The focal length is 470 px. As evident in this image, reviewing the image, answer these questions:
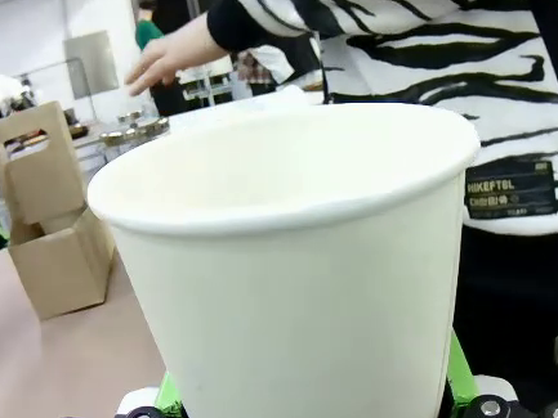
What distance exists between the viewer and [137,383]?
0.354m

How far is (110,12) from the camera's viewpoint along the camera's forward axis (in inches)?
231.12

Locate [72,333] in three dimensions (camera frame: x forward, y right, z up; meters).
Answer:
(0.444, -0.215, -0.128)

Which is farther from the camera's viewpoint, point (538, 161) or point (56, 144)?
point (56, 144)

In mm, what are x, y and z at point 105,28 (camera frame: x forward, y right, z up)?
(5875, -2410, 2505)

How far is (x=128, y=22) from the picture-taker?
19.732 feet

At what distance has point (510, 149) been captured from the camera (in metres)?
0.314

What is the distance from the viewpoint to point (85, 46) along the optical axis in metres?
5.809

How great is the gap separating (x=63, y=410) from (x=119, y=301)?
6.88 inches

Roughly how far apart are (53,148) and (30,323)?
0.682 feet

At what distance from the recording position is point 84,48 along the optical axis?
19.030 feet

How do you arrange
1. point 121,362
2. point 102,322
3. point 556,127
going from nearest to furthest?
point 556,127
point 121,362
point 102,322

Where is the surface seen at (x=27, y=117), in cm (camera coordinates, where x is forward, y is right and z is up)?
(49.4, -29.7, 11.0)

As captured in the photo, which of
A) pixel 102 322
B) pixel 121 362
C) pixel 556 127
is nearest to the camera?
pixel 556 127

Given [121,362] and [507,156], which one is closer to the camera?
[507,156]

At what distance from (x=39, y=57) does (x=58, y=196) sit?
6205mm

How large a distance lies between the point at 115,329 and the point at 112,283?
0.112 meters

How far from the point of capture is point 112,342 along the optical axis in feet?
1.364

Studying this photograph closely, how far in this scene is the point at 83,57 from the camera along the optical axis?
5.824m

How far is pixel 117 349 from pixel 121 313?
2.66 inches

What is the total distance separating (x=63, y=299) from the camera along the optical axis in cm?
48.0

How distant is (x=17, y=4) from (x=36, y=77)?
1.100 metres

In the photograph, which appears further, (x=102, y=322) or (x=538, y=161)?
(x=102, y=322)
